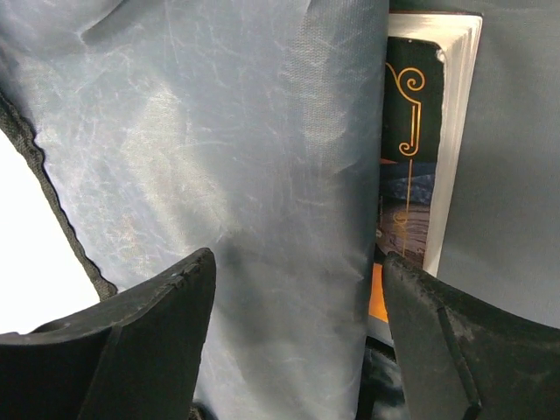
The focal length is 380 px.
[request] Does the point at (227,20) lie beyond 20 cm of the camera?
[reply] nope
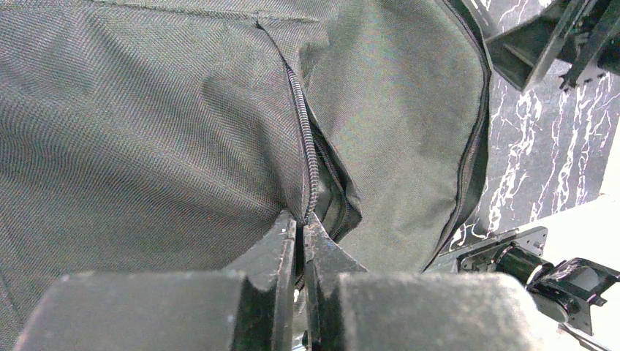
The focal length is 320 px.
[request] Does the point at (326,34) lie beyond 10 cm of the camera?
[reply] yep
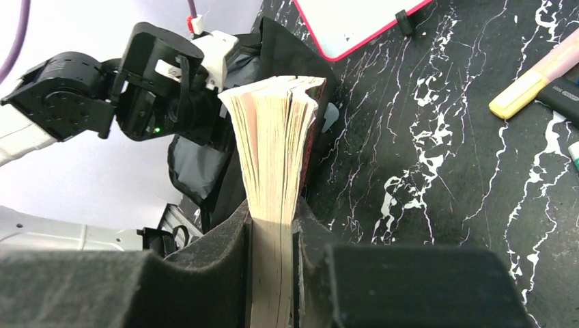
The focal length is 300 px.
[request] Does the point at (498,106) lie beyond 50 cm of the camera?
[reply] nope
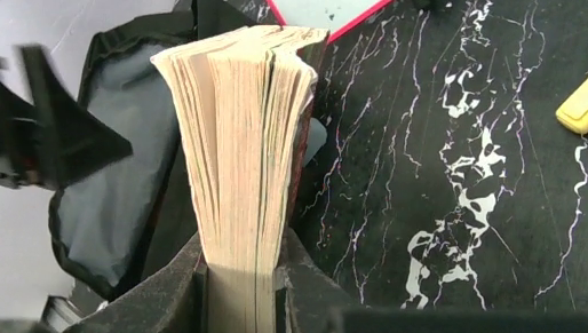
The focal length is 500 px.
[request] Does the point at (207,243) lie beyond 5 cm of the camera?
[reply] yep
